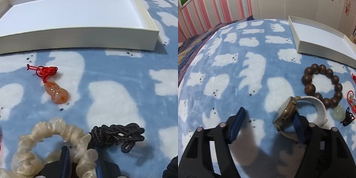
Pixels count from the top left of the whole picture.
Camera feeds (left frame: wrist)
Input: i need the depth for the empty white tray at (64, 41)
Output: The camera is 0.204 m from the empty white tray at (64, 41).
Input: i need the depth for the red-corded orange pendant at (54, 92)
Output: The camera is 0.163 m from the red-corded orange pendant at (54, 92).
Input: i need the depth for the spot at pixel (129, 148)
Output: The camera is 0.117 m from the spot at pixel (129, 148).
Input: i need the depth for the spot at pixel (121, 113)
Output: The camera is 0.149 m from the spot at pixel (121, 113).
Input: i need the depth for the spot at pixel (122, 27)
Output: The camera is 0.184 m from the spot at pixel (122, 27).
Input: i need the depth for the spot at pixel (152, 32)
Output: The camera is 0.184 m from the spot at pixel (152, 32).
